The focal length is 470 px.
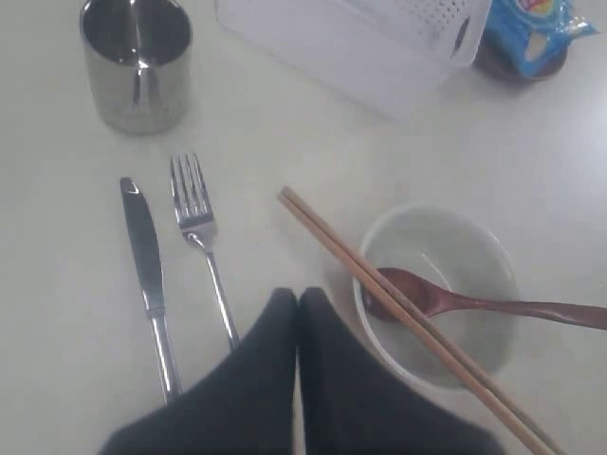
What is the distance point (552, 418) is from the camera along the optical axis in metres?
0.361

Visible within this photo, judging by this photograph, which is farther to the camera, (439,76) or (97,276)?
(439,76)

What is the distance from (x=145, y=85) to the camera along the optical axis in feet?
0.982

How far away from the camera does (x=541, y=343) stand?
0.386 metres

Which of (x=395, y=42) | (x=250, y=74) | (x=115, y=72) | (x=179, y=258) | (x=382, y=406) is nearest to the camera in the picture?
(x=382, y=406)

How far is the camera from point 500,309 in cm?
33.0

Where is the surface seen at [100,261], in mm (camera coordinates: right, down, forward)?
(-133, 36, 310)

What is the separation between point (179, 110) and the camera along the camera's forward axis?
1.149 ft

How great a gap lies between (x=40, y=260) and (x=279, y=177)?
0.176 meters

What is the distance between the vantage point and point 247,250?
34.3 cm

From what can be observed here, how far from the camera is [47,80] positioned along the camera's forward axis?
0.351m

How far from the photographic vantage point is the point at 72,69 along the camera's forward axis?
361 mm

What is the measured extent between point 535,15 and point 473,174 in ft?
0.643

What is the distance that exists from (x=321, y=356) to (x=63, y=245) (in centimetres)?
27.7

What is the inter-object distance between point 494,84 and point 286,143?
257 millimetres

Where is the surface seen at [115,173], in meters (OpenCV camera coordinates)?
(-0.134, -0.024, 0.337)

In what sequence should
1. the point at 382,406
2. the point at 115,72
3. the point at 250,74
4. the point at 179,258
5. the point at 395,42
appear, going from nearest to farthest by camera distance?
the point at 382,406, the point at 115,72, the point at 179,258, the point at 395,42, the point at 250,74

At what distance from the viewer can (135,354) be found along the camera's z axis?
0.293m

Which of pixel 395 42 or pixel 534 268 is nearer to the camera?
pixel 395 42

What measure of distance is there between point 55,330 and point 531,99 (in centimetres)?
49.7

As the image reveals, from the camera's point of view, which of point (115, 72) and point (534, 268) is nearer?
point (115, 72)

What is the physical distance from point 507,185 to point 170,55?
0.324m

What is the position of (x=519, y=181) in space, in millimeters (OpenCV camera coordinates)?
(210, -25, 455)
